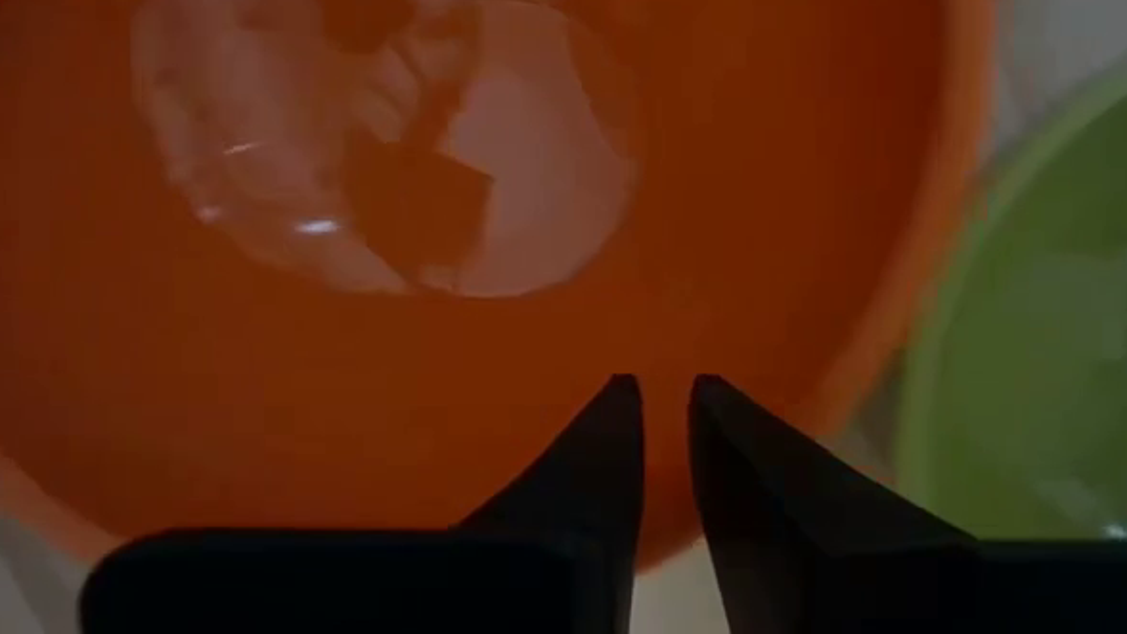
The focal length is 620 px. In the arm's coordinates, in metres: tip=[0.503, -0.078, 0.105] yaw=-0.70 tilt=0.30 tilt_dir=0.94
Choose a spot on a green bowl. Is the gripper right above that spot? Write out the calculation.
Green bowl: pixel (1053, 445)
Where the gripper would land: (644, 338)
Gap right in the image ≈ 0.132 m
Gap up in the image ≈ -0.036 m
Image right, in the arm's axes = (cos(yaw), sin(yaw)) = (cos(-0.70), sin(-0.70)) = (0.765, -0.644)
Image up, in the arm's axes = (-sin(yaw), cos(yaw)) = (0.644, 0.765)
Move = gap right × image right + gap up × image up = 0.132 × (0.765, -0.644) + (-0.036) × (0.644, 0.765) = (0.078, -0.113) m
Target = tip + move = (0.503, -0.078) + (0.078, -0.113) = (0.581, -0.191) m
Distance to move = √(0.078² + (-0.113)²) = 0.137 m
Lined up (within 0.02 m)? 0.137 ≥ 0.02, so no
